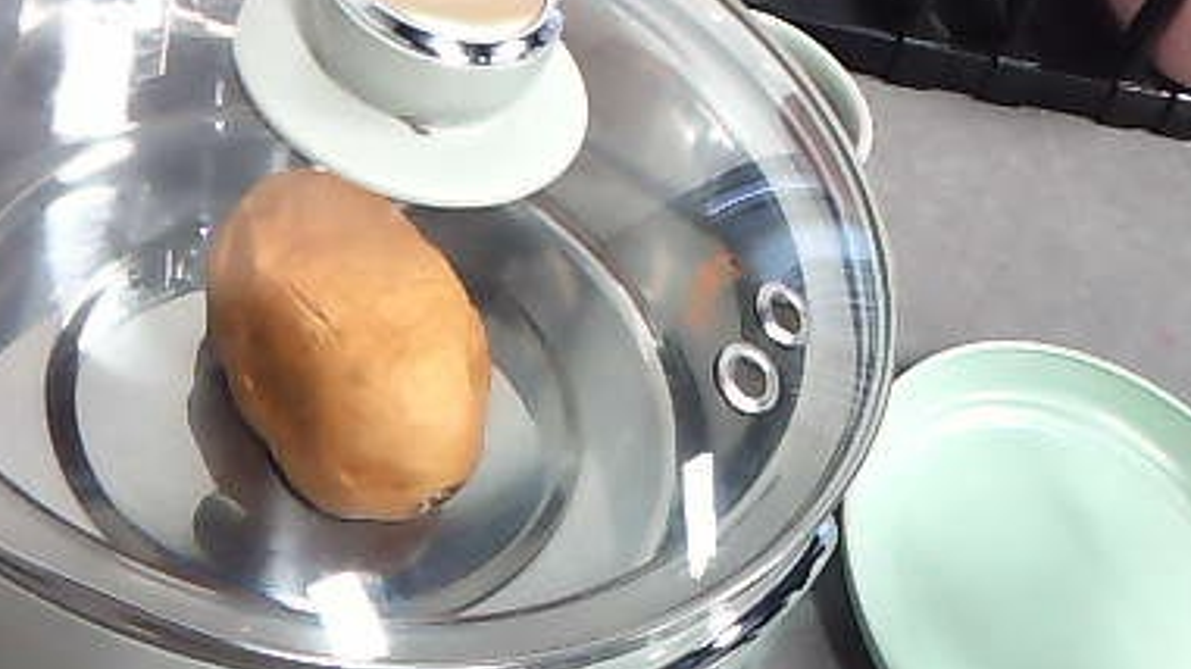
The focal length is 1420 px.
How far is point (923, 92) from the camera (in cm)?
65.5
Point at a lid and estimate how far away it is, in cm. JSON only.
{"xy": [7, 132], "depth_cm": 33.9}
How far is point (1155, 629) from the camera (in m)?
0.517
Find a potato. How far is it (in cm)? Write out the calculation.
Position in the image: (342, 320)
Edge pixels: (245, 196), (451, 490)
Size in the image = √((451 − 245)² + (490 − 196)²) = 359 px
Real size ≈ 8.7 cm
Depth = focal length × real size ÷ size in the image = 1420 × 8.7 ÷ 359 = 34.4 cm
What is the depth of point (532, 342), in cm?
43.7
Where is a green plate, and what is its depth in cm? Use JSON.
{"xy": [1070, 554], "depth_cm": 52.3}
